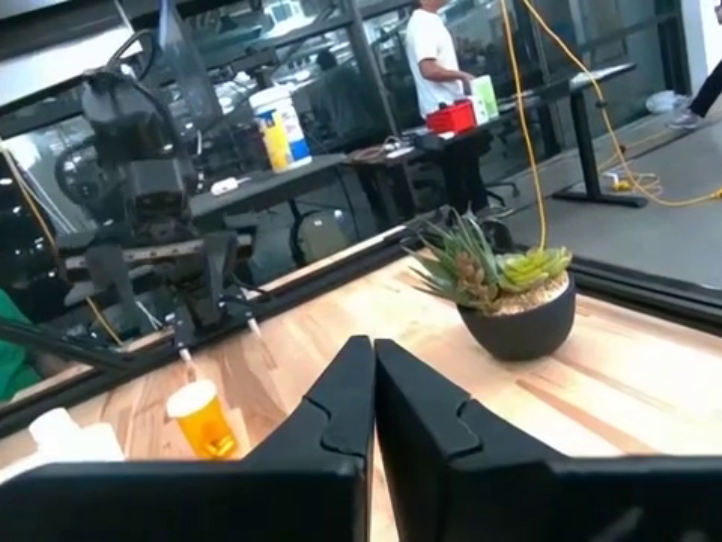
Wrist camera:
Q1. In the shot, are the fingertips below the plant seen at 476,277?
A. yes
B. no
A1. A.

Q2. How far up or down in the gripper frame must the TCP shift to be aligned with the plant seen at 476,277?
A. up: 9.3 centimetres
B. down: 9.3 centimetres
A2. B.

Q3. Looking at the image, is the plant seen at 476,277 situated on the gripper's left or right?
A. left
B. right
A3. B.

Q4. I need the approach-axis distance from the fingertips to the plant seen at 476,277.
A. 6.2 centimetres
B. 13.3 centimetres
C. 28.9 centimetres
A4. C.

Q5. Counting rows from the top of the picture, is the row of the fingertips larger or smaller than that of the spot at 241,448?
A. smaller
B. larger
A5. A.

